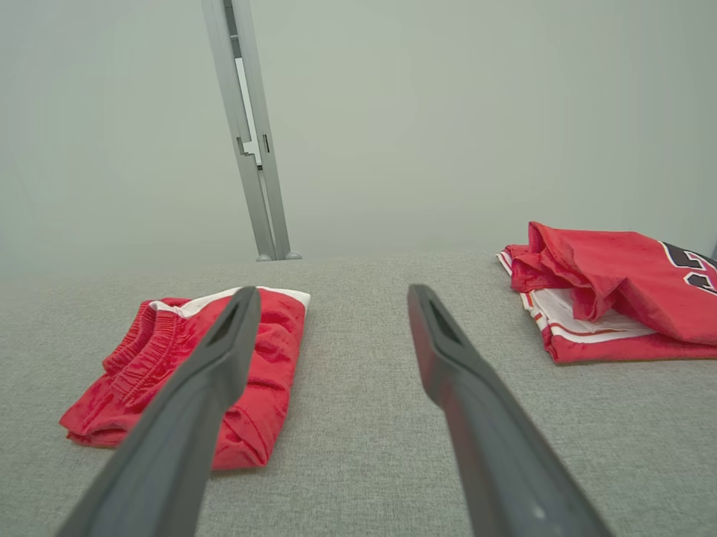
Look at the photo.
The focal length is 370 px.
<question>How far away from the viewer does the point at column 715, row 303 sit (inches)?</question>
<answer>12.6 in.</answer>
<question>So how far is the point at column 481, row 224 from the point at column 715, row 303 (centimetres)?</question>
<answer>51.5 cm.</answer>
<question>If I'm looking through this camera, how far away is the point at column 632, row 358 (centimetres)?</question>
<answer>29.4 cm.</answer>
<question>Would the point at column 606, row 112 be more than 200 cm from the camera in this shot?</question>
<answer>No.</answer>
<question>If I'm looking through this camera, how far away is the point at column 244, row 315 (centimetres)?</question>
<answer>9.4 cm.</answer>
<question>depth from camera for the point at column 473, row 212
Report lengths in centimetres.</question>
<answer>80.7 cm.</answer>
